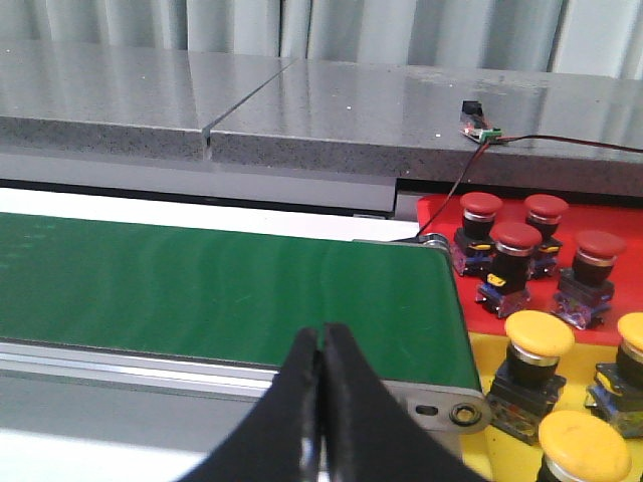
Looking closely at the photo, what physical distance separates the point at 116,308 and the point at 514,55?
3.539 feet

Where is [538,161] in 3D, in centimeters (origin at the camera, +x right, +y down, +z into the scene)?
(23.4, -7.3, 53.1)

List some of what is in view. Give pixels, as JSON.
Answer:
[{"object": "red tray", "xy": [431, 207]}, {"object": "yellow tray", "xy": [491, 367]}]

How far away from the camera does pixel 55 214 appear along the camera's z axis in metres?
0.584

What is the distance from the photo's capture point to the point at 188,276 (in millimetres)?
344

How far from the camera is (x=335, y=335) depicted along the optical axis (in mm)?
106

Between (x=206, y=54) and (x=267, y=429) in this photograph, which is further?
(x=206, y=54)

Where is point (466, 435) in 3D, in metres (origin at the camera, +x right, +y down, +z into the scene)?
(0.081, 0.112, 0.272)

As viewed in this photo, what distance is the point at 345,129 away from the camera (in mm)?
592

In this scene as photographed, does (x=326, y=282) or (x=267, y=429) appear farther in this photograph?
(x=326, y=282)

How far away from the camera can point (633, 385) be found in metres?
0.305

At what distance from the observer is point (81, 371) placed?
280mm

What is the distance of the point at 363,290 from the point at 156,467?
165 mm

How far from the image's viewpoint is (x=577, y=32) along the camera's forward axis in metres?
1.043

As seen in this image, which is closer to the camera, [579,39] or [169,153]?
[169,153]

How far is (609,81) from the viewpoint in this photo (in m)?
0.970

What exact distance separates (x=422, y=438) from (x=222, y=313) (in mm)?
250

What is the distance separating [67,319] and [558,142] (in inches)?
20.81
